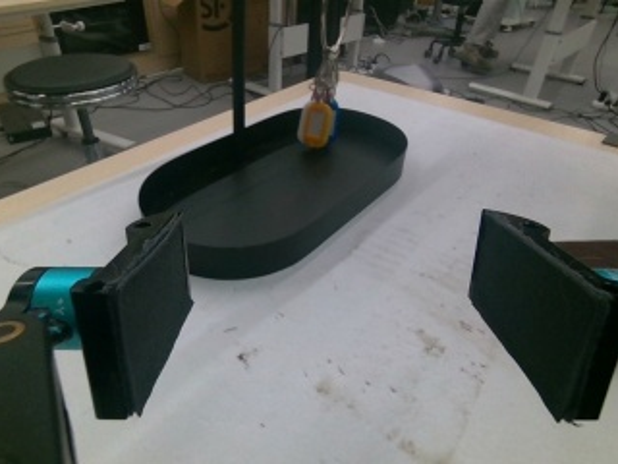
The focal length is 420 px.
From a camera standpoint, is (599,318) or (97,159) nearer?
(599,318)

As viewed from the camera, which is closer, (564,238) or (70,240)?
(70,240)

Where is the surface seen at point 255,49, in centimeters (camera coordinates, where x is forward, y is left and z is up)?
(246.1, 31.5, 107.8)

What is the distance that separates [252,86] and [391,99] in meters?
2.04

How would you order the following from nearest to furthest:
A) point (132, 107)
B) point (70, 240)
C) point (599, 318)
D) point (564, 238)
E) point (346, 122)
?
point (599, 318)
point (70, 240)
point (564, 238)
point (346, 122)
point (132, 107)

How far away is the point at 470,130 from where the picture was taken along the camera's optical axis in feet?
1.78

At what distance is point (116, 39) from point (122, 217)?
8.785ft

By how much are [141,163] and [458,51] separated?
336.3 centimetres

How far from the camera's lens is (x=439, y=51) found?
3364 millimetres

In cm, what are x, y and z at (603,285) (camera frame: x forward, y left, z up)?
(7.1, -4.9, -0.9)

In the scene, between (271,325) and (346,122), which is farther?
(346,122)

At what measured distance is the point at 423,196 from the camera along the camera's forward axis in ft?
1.33

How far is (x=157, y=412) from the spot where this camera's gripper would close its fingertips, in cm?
15.9

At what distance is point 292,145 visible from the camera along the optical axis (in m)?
0.47

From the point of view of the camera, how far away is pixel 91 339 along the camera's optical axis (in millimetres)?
69

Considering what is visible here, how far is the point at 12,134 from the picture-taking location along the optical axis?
178.9 cm

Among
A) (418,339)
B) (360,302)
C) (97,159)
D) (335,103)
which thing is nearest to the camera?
(418,339)

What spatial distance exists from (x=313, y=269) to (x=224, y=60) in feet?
8.28

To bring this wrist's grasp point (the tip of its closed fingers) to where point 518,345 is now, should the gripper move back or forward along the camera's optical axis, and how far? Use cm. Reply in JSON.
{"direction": "back", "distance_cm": 2.2}

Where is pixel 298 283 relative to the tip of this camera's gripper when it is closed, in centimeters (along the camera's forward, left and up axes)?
(18.6, 1.3, -2.9)

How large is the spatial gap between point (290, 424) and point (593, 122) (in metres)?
2.76

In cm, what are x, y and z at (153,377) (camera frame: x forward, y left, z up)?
(8.2, 3.1, -2.9)

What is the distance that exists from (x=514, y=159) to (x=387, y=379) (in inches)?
13.60

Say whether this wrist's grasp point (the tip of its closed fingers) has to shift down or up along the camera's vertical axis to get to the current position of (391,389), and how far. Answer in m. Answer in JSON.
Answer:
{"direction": "down", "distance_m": 0.081}

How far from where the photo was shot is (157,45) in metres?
2.61

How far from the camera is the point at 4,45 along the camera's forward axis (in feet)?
5.74

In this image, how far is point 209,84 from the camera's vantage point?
252.8cm
